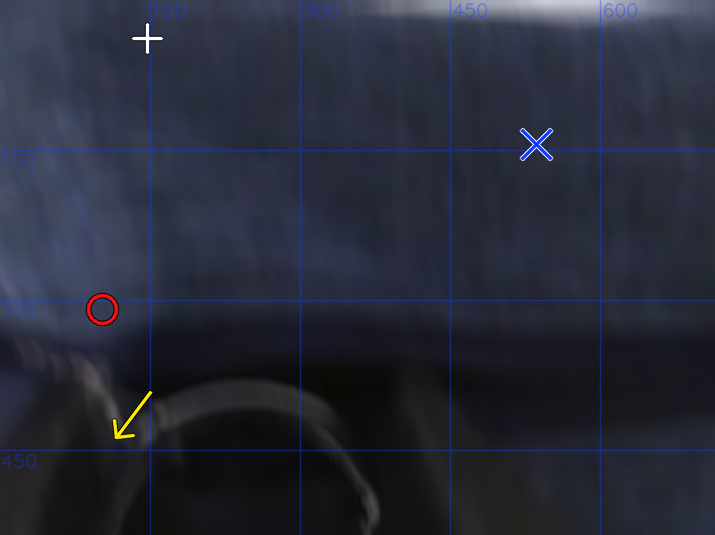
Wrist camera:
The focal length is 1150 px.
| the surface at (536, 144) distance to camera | 13.6 centimeters |
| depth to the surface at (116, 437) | 11.8 centimeters |
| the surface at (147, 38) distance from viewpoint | 12.2 centimeters |
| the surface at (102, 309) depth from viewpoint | 12.2 centimeters |
